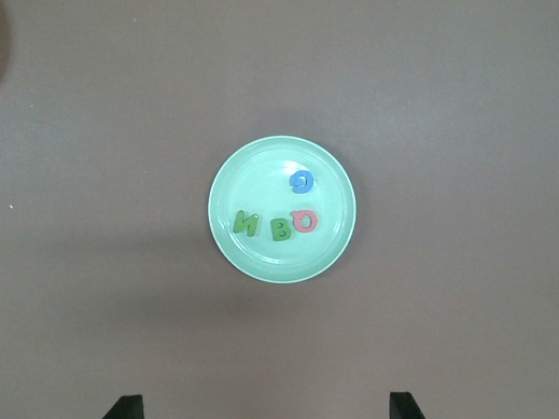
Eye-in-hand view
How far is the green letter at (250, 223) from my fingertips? around 430 mm
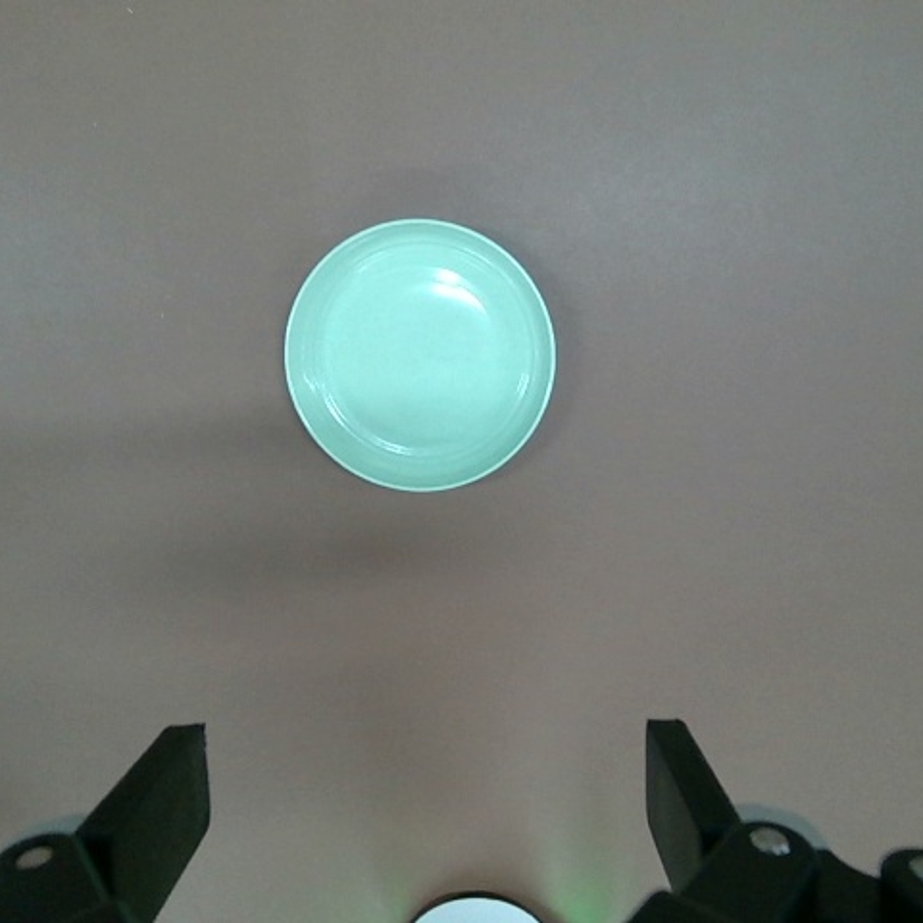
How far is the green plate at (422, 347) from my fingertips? around 426 mm
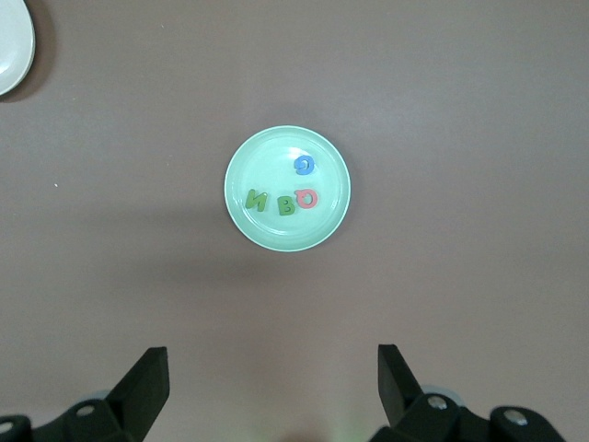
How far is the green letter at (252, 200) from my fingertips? around 433 mm
